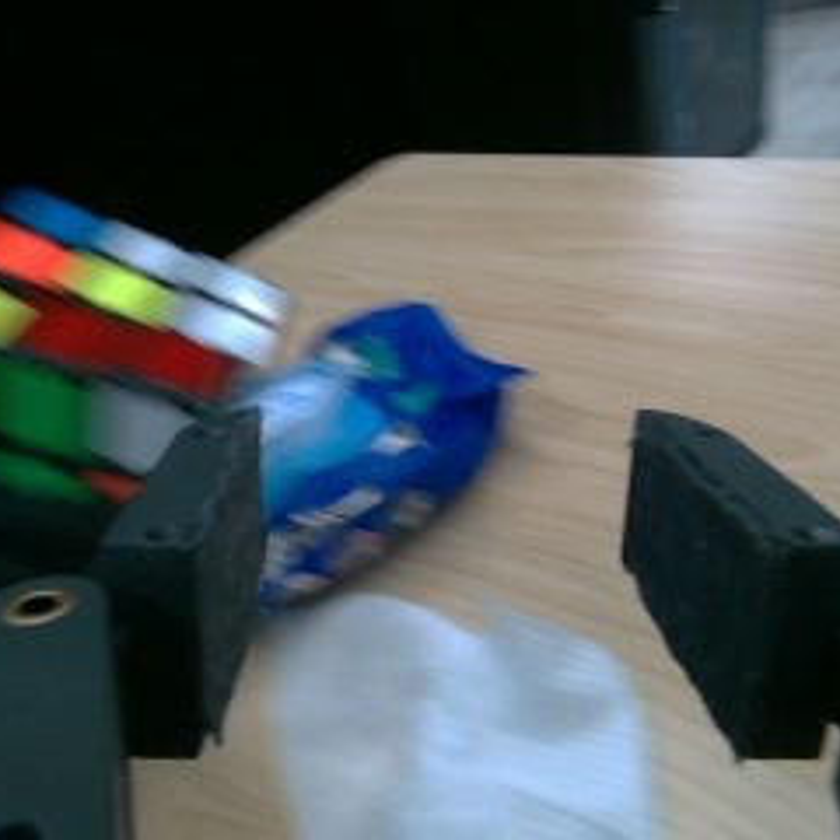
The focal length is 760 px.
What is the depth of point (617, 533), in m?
0.264
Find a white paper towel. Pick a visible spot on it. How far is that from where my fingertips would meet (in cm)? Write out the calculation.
Where the fingertips would meet: at (442, 463), depth ≈ 11.2 cm
White paper towel: at (460, 733), depth ≈ 20.4 cm
Ahead = object depth - fingertip depth = 20.4 - 11.2 = 9.2 cm
Right of the fingertips ≈ 1.2 cm
Down from the fingertips ≈ 7.8 cm
Total distance = √(ahead² + right² + down²) = √(9.2² + 1.2² + 7.8²) = 12.1 cm
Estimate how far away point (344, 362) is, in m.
0.334
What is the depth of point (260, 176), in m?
1.256
